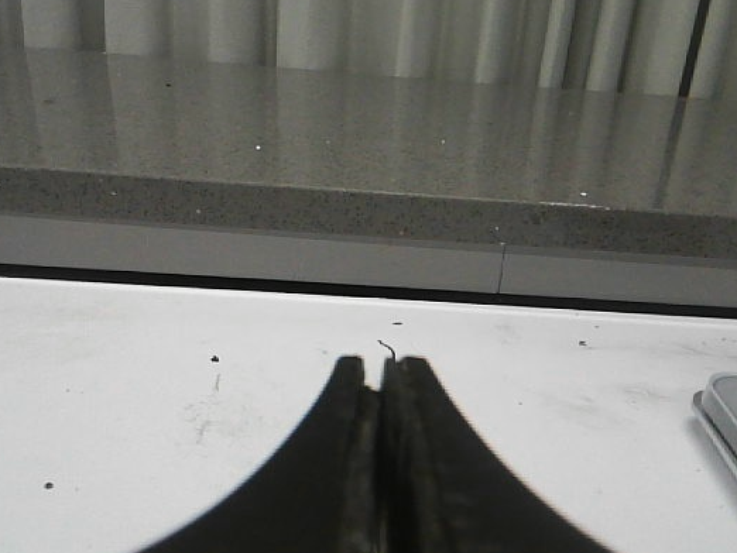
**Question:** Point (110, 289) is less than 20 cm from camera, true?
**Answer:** No

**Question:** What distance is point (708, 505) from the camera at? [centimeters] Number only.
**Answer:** 38.6

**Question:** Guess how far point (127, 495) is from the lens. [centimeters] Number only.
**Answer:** 37.0

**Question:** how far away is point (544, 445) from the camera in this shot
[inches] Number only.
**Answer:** 16.8

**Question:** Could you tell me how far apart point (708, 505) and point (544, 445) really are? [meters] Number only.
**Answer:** 0.093

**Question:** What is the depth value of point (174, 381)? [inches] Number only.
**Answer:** 18.4

